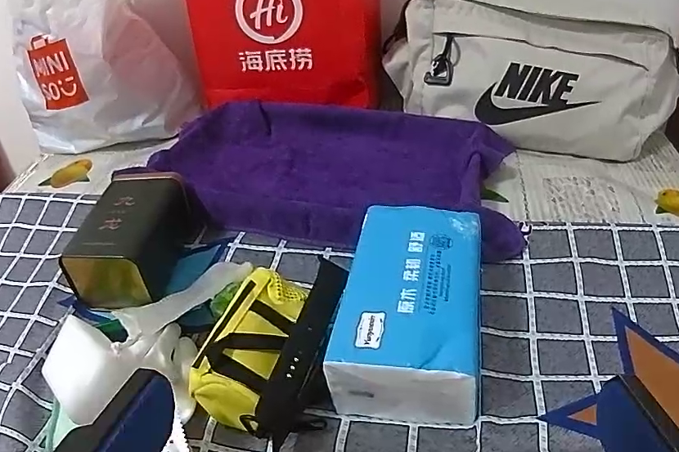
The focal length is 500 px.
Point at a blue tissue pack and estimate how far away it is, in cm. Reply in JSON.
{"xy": [403, 344], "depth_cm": 28.3}
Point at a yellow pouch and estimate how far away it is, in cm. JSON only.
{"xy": [235, 362], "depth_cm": 30.1}
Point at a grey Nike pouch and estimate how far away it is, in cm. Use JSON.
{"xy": [562, 74], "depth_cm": 52.9}
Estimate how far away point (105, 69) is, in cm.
51.7
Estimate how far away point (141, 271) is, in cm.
35.7
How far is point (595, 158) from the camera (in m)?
0.57
